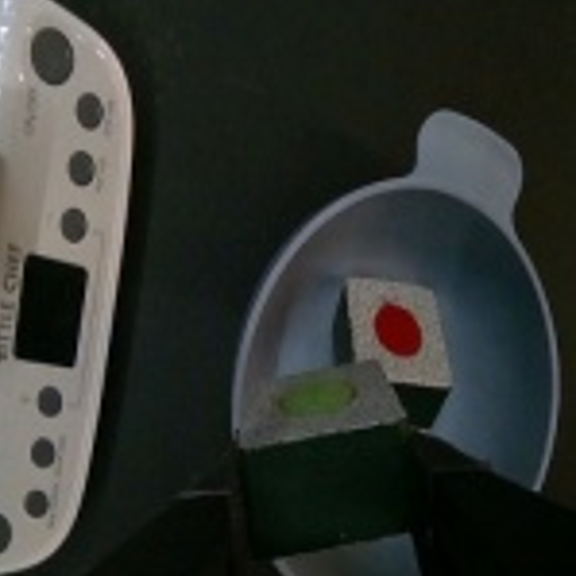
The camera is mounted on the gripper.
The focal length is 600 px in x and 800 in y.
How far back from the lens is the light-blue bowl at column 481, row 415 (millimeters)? 239 mm
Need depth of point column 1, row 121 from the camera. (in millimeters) 201 mm
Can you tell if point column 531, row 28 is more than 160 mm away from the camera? Yep
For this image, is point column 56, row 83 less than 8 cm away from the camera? Nope
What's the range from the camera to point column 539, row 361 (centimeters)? 22 cm
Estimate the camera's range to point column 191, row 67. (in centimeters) 24 cm
